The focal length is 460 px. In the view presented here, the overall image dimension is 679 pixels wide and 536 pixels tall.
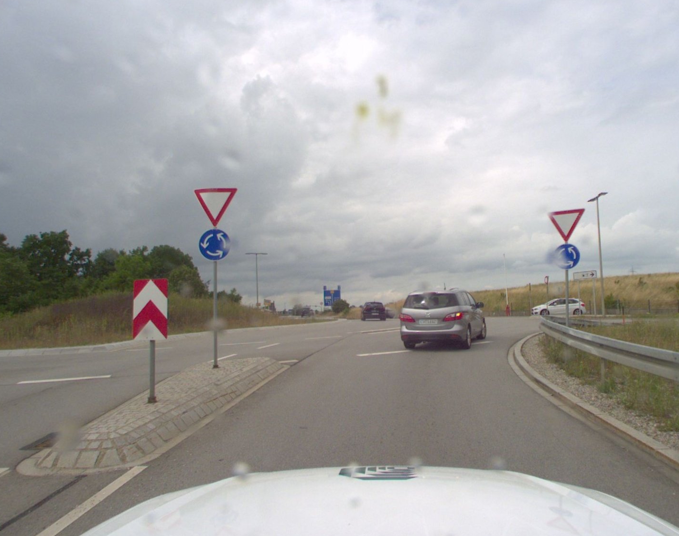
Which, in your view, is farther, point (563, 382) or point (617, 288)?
point (617, 288)

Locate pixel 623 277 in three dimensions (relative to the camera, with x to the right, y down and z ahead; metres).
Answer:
(43.41, 1.45, 67.55)

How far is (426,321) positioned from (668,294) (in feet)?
170

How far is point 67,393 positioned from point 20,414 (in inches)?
59.4

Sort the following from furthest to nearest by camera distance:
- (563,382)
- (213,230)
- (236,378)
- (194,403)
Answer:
1. (213,230)
2. (236,378)
3. (563,382)
4. (194,403)

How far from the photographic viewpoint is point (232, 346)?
581 inches

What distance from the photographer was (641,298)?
1928 inches

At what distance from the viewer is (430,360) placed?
9.87 metres

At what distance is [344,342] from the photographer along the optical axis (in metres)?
14.6

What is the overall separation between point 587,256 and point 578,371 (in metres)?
4.12

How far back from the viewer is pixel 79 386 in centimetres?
834

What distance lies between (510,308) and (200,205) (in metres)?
38.9

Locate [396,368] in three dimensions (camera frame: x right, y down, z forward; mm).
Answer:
(1173, 1969, 9017)

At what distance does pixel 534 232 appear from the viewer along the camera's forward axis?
10452mm

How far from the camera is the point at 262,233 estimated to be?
8882 mm

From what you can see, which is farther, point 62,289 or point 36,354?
point 62,289

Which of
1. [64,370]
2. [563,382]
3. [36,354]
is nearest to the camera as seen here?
[563,382]

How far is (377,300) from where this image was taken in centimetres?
3393

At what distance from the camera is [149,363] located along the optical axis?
37.2 ft

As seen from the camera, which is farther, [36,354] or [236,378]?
[36,354]

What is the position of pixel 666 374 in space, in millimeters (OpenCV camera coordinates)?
(3508, 1127, 4656)

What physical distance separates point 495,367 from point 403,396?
3028mm

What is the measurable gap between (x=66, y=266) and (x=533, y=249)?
74.1 metres
